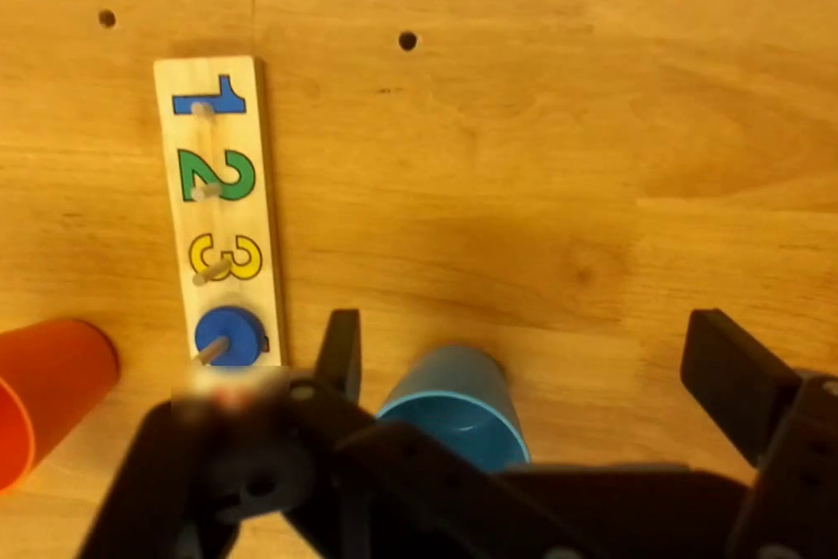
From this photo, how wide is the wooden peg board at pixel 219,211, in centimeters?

Just about 5.7 cm.

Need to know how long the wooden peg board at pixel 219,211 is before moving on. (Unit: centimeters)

I'd guess 16.7 cm.

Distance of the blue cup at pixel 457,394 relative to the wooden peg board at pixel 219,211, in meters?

My estimate is 0.165 m.

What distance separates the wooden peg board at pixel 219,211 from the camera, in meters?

It's about 0.329 m away.

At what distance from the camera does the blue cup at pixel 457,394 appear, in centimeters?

About 26.3 cm.

